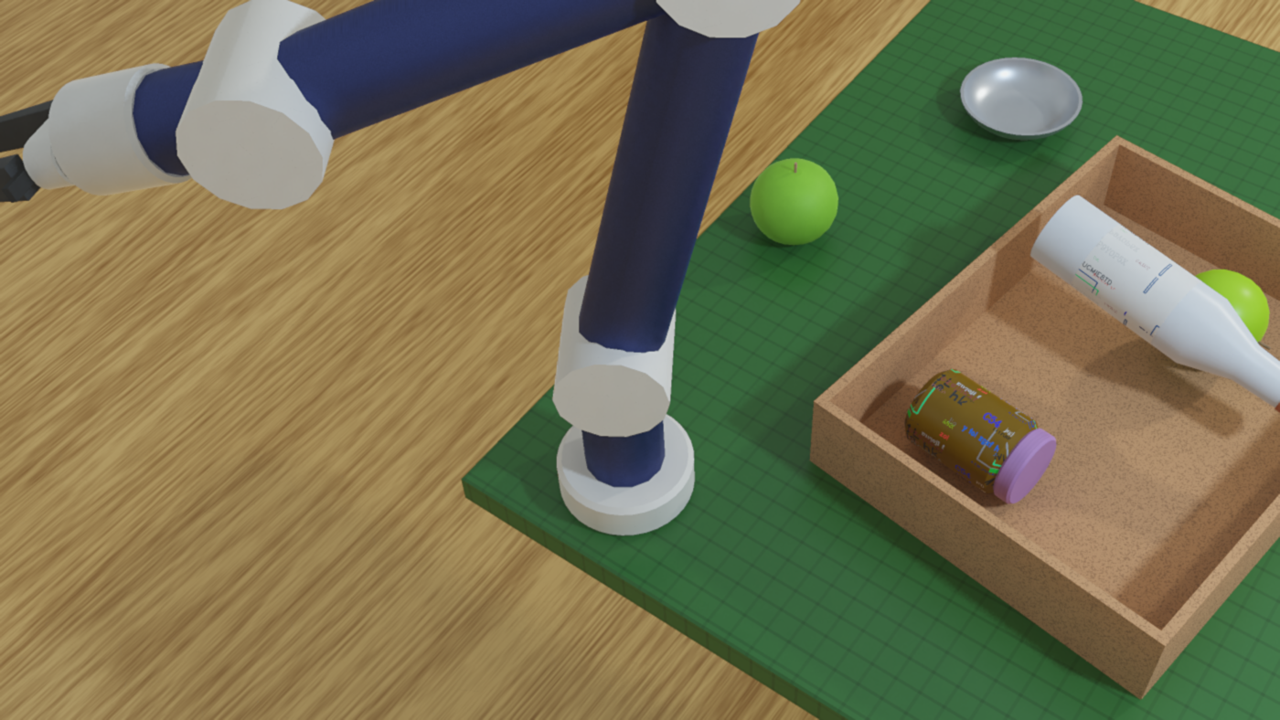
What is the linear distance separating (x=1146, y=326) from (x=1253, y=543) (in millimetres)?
190

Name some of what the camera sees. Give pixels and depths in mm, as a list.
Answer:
- bowl (1020, 98): 1430 mm

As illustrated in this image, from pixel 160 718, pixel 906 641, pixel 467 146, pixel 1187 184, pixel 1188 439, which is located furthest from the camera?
pixel 467 146

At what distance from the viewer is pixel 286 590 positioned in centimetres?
192.6

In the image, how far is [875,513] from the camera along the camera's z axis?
113.5 centimetres

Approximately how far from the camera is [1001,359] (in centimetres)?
122.4

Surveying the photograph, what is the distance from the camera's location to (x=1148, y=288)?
1.120 metres

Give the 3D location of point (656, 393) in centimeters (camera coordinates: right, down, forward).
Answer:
(1.1, 2.3, 100.9)

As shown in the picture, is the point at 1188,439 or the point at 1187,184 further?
the point at 1187,184

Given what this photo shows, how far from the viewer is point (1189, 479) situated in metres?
1.139

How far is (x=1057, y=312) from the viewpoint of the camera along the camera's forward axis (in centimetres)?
125.4

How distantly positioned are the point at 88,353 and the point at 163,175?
146.0 centimetres

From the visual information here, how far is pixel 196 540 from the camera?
1983mm

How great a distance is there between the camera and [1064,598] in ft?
3.354

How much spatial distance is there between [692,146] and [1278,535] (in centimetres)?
56.5

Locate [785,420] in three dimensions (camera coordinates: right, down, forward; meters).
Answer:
(0.117, 0.049, 1.197)

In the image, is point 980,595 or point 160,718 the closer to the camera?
point 980,595

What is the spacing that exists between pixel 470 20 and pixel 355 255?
157.7cm
